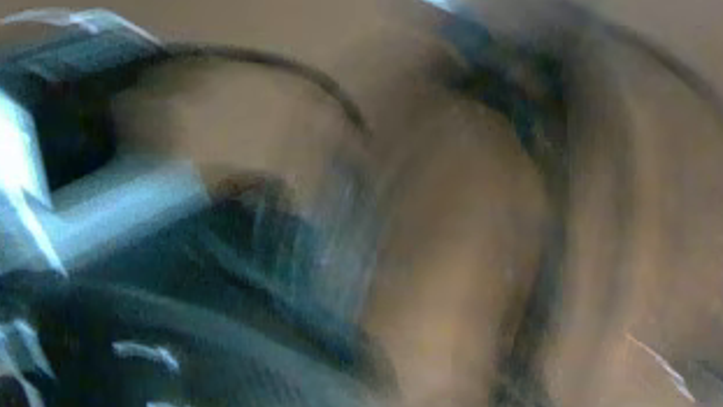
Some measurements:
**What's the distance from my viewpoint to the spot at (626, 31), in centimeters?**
Its depth is about 52.4 centimeters.

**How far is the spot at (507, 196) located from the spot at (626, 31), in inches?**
Around 6.8 inches, point to point.

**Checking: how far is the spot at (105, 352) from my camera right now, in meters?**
0.218 meters.

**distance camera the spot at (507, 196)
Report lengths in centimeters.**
The depth is 63.1 centimeters.

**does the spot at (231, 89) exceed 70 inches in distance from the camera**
No.

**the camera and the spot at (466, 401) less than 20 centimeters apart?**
No.

